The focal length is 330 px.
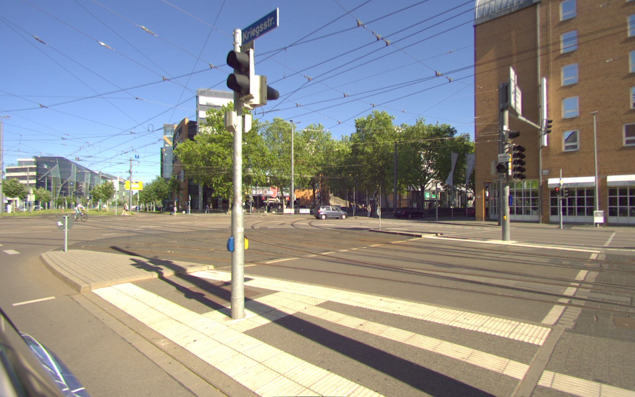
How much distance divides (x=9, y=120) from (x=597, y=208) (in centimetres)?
7282

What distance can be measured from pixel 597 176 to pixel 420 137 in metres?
38.3

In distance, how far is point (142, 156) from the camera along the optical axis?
1139 inches

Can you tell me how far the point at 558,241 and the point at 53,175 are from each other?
171ft

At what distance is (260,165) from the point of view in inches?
2665

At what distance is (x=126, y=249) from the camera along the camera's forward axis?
10.9m

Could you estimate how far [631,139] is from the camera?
83.2 ft

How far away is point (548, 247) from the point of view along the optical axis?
10942mm

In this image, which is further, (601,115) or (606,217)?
(601,115)

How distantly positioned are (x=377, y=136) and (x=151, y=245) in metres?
54.2

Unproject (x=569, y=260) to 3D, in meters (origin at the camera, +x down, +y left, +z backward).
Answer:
(1.59, -6.71, -8.62)

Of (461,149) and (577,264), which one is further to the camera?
(461,149)

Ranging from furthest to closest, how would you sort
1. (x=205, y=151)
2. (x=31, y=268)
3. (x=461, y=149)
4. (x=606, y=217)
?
(x=205, y=151) → (x=461, y=149) → (x=606, y=217) → (x=31, y=268)

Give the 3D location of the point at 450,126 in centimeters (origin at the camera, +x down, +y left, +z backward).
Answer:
(-1307, -2605, -6221)

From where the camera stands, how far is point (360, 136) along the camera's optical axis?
207 ft

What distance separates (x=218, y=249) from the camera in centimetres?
1107

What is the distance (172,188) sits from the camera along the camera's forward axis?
64.3m

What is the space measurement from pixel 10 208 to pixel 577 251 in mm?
70955

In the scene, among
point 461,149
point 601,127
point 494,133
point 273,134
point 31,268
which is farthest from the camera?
point 273,134

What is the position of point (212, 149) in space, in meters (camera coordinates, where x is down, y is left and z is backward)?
(-8.17, 17.68, -58.13)

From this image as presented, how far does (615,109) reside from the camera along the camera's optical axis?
1018 inches

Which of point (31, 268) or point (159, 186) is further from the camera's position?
point (159, 186)

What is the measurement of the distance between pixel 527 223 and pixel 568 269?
86.8 ft
